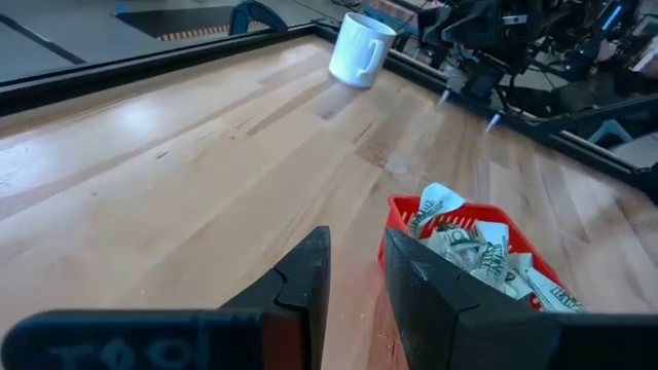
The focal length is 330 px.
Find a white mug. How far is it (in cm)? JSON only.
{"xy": [366, 36], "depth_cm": 50.6}
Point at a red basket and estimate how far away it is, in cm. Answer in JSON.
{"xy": [403, 204], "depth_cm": 25.4}
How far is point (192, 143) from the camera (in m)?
0.308
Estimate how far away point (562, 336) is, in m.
0.035
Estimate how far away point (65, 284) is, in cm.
18.1
